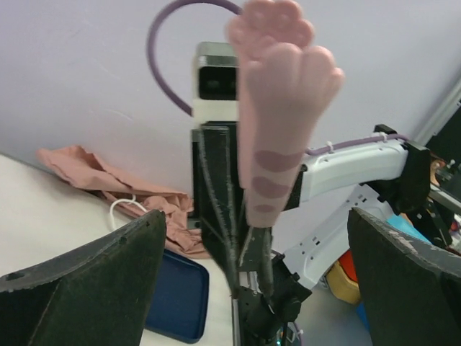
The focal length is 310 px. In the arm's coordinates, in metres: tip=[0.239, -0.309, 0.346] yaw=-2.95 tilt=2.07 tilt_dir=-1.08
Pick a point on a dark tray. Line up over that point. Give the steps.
Dark tray: pixel (175, 320)
Where the gripper would land: below the picture
Gap right in the picture ~ 0.031 m
Gap up in the picture ~ 0.269 m
Picture right, in the arm's axes = (cos(yaw), sin(yaw)) = (cos(-2.95), sin(-2.95)) = (-0.982, -0.190)
Picture up, in the arm's axes = (-sin(yaw), cos(yaw)) = (0.190, -0.982)
Move = gap right * picture right + gap up * picture up = 0.031 * (-0.982, -0.190) + 0.269 * (0.190, -0.982) = (0.021, -0.270) m
New position = tip + move = (0.239, -0.309) + (0.021, -0.270) = (0.260, -0.579) m
Length of the move = sqrt(0.021**2 + (-0.270)**2) = 0.271 m
Lined up before the move (within 0.02 m)? 0.271 >= 0.02, so no
